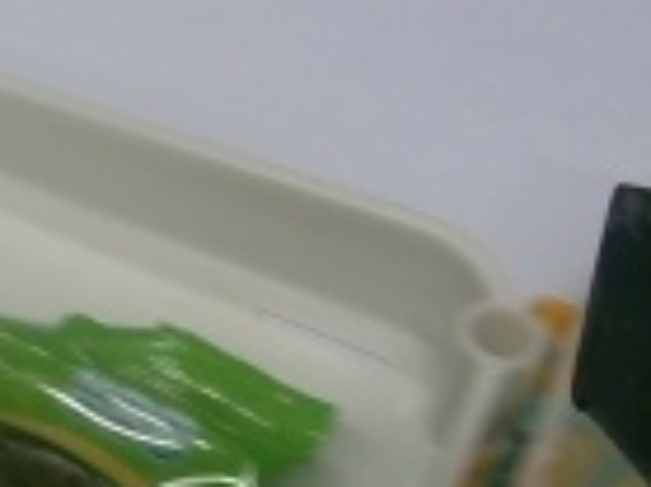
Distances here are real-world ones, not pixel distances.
1. distance the spot at pixel (x=255, y=58) and the spot at pixel (x=213, y=231)
That's roughly 8.9 cm.
2. Is it the case that the spot at pixel (x=217, y=405) lies farther from the camera than the spot at pixel (x=213, y=292)? True or false?
false
3. Let me know the depth of the spot at pixel (x=508, y=447).
It's 20.6 cm away.
4. How far away does the spot at pixel (x=255, y=58) sit from the point where this was shot?
33.3 cm from the camera.
5. At what distance from the camera does the spot at pixel (x=437, y=147) appear?
The spot at pixel (x=437, y=147) sits about 31.0 cm away.
6. I need the actual distance from the spot at pixel (x=217, y=405) to the spot at pixel (x=437, y=147), not the on-screen one.
I get 12.3 cm.
7. Can you measure the spot at pixel (x=629, y=156) to the spot at pixel (x=508, y=447)?
About 13.1 cm.
8. The spot at pixel (x=629, y=156) farther than the spot at pixel (x=213, y=231) by?
4.6 cm, approximately.
